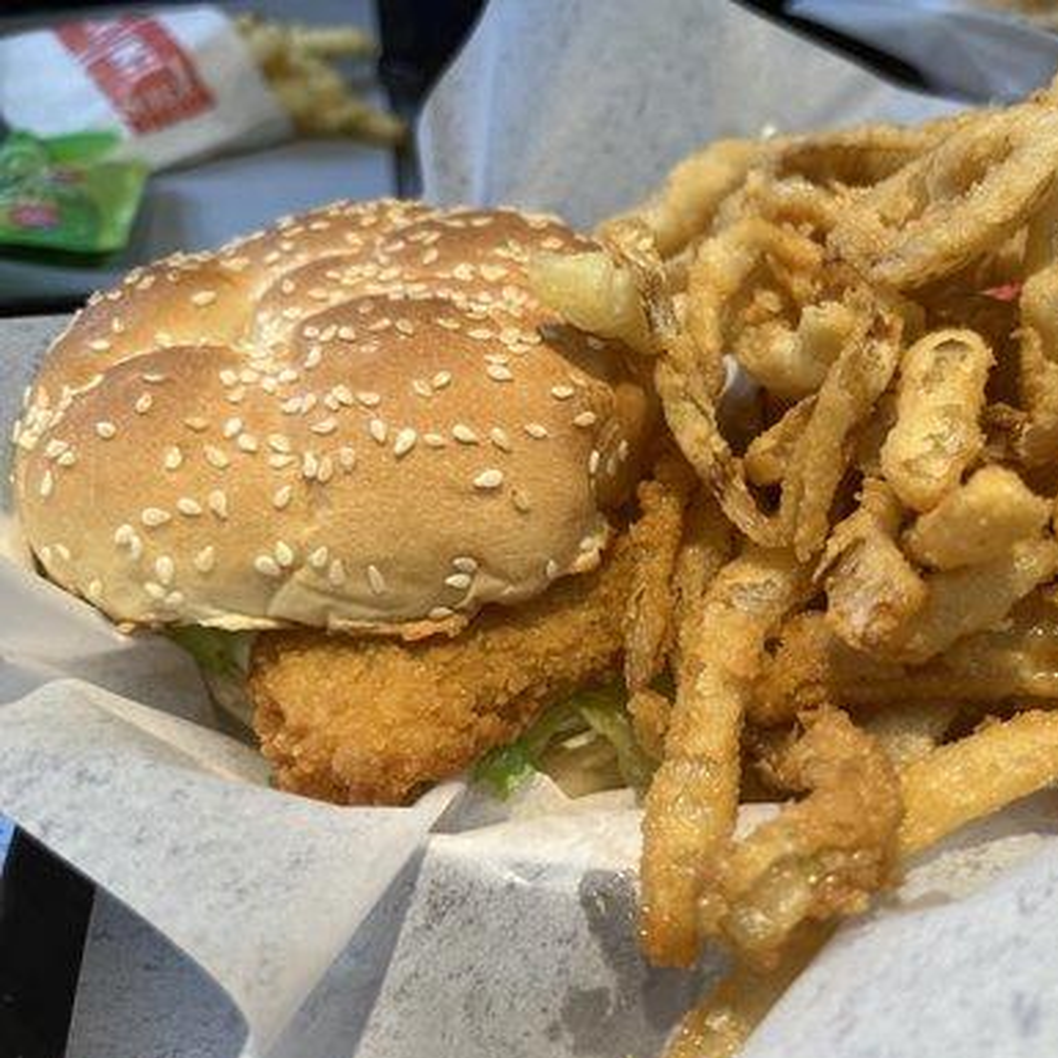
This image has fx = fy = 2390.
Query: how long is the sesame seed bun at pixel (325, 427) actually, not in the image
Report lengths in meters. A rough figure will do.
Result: around 0.11 m
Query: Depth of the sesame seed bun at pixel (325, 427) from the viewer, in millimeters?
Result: around 412 mm
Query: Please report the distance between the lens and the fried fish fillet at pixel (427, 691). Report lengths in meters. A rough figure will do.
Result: around 0.41 m
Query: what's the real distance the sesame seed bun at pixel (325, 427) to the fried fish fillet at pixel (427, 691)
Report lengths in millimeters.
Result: around 49 mm
